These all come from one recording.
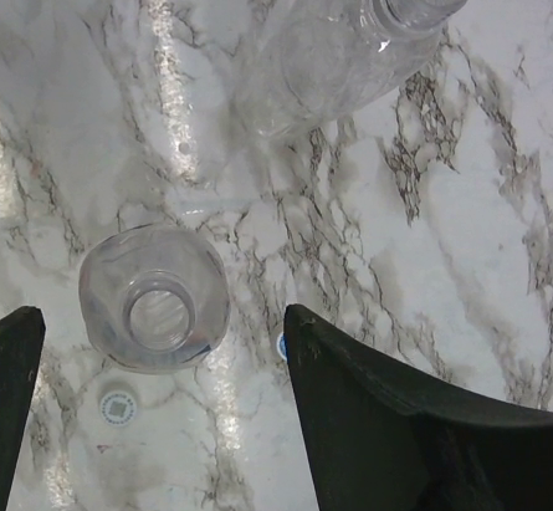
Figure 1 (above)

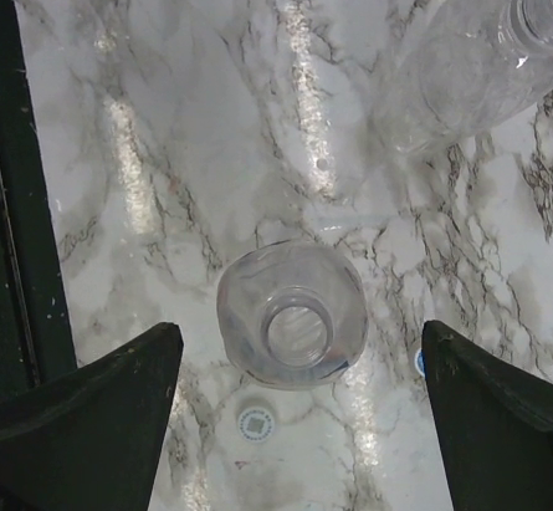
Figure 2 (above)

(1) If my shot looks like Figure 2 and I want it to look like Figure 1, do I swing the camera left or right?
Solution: right
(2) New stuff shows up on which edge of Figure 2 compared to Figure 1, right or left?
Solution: left
